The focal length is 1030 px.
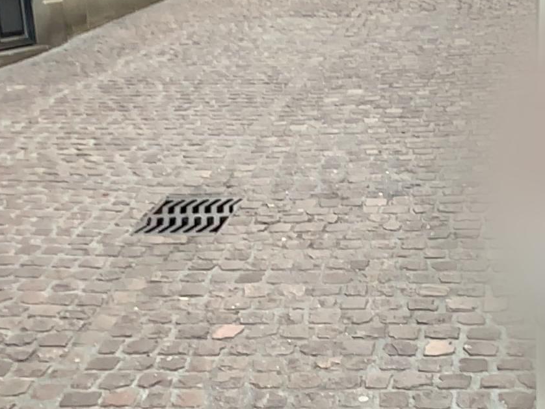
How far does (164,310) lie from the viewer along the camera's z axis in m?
3.42

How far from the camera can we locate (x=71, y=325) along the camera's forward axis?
11.1 feet

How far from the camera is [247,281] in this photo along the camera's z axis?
11.8 feet

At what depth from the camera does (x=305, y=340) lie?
10.2 feet

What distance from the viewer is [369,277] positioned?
3.55m

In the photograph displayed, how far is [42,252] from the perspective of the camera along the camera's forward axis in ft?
13.2
